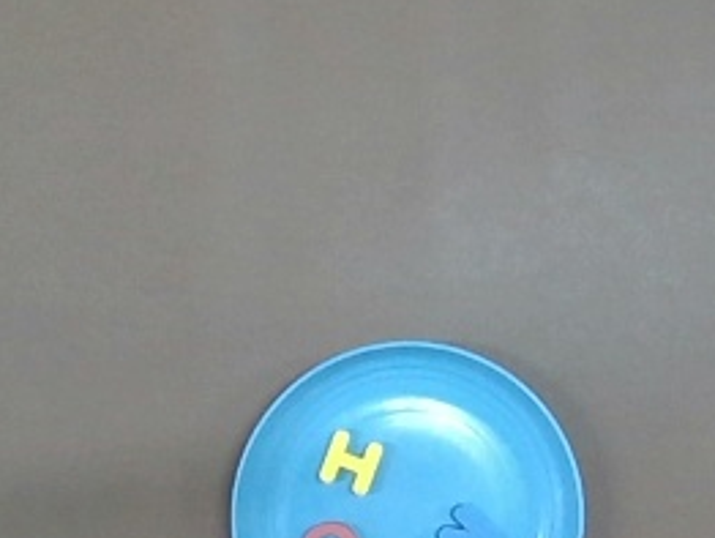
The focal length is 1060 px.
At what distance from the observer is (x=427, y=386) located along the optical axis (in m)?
0.600

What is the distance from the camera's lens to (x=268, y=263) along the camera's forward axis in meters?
0.618

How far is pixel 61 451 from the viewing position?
61.7 centimetres

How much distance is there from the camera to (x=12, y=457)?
61.9cm

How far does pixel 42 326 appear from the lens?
623 millimetres

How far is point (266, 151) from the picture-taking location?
0.623 m

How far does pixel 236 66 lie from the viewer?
24.71 inches

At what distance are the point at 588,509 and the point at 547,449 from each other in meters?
0.046

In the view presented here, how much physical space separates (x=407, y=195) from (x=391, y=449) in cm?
14.6

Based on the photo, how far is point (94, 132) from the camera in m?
0.630

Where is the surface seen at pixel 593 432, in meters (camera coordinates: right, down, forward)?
(0.137, 0.095, 0.600)

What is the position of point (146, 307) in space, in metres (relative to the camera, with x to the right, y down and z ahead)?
(-0.121, 0.023, 0.620)

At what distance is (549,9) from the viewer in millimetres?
620

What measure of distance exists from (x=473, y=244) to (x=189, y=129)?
0.176m

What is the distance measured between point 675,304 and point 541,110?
136 millimetres

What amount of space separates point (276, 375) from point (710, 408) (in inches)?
9.94

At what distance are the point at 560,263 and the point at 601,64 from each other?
4.64 inches

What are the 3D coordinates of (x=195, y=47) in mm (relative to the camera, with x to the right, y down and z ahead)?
(-92, -126, 630)
